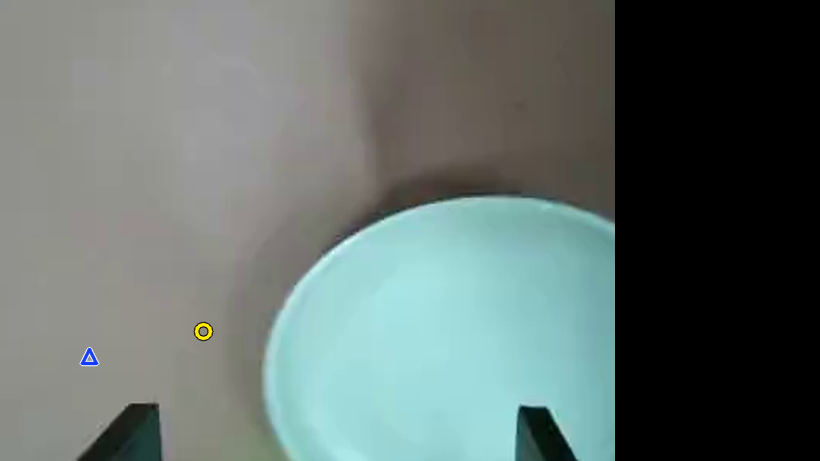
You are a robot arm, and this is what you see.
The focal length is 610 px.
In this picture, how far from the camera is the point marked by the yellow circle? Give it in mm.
about 306 mm
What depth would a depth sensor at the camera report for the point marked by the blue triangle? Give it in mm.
about 327 mm
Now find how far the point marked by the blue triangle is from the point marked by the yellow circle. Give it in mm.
about 66 mm
